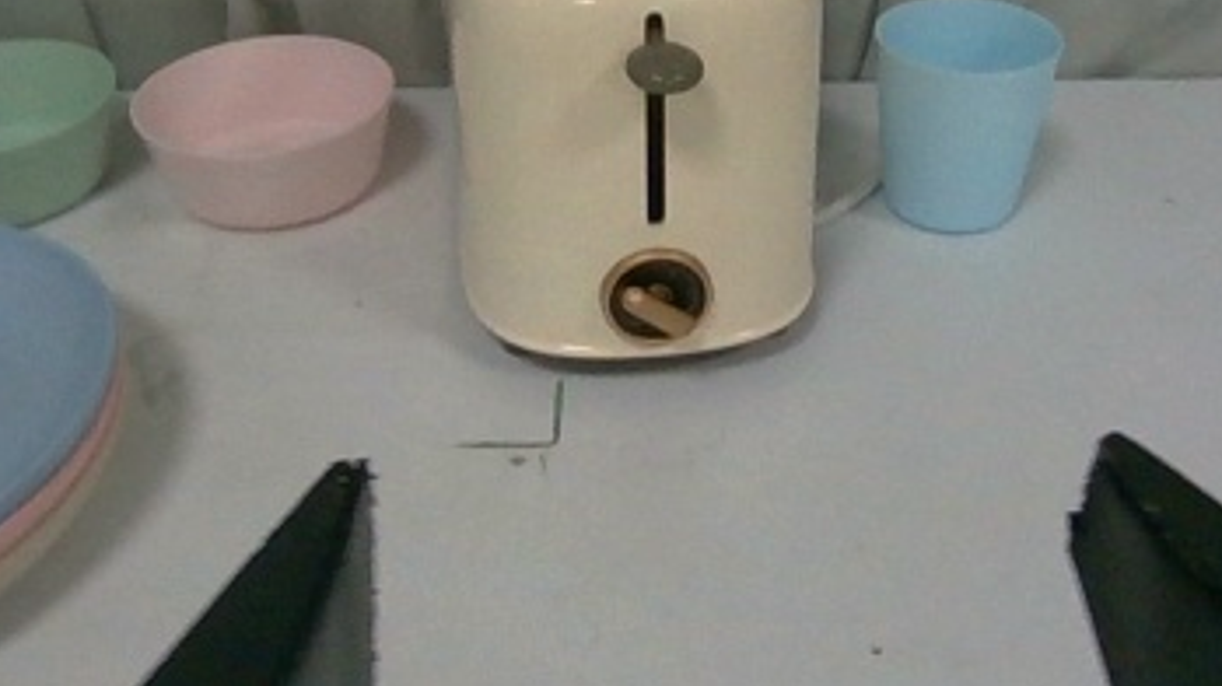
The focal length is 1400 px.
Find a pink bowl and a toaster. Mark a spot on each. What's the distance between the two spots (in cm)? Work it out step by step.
Pink bowl: pixel (281, 113), depth ≈ 68.0 cm
Toaster: pixel (632, 50), depth ≈ 45.2 cm
Gap in the image plane ≈ 15.8 cm
Depth gap = 68.0 - 45.2 = 22.8 cm
Total distance = √(gap in the image plane² + depth gap²) = √(15.8² + 22.8²) = 27.7 cm
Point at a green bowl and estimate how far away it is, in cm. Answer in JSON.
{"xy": [47, 96], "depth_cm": 68.6}
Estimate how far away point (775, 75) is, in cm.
47.1
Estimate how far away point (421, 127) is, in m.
0.69
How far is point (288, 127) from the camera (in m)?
0.68
